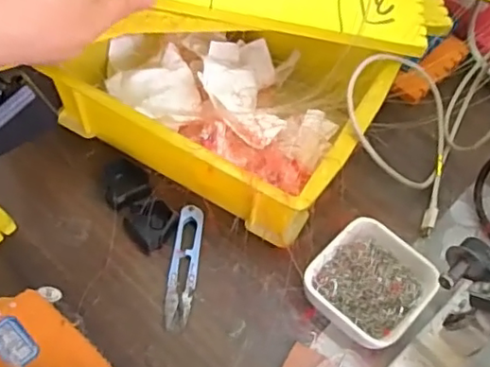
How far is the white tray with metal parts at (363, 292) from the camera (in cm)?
43.9
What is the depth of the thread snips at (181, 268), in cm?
45.1
